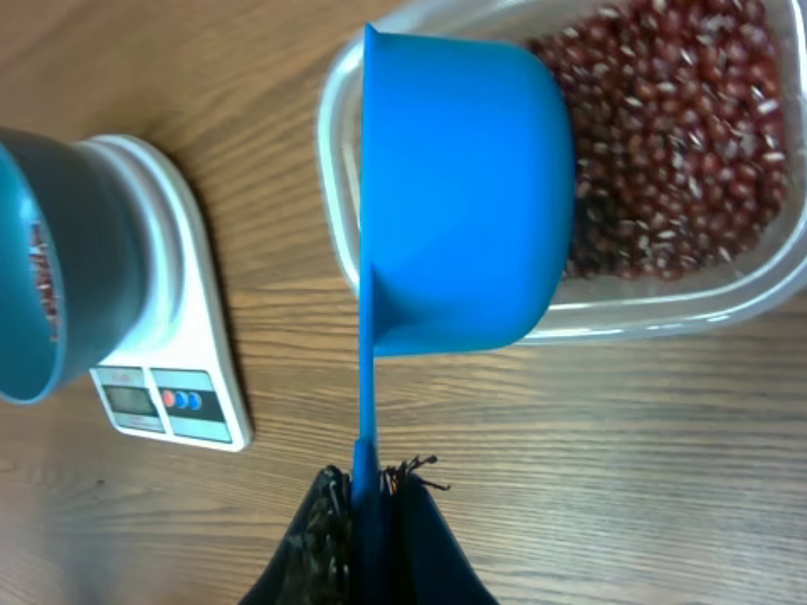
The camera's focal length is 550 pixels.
In the left-right direction, the white scale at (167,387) is displaced from the claw by 0.157 metres to the left.
The fingertips would come level with the bowl at (29,173) after a forward move of 0.199 metres.
For alignment with the bowl at (29,173), the direction of travel is left.
Projected onto the approach axis, the distance from the fingertips to the white scale comes to 0.253 metres.
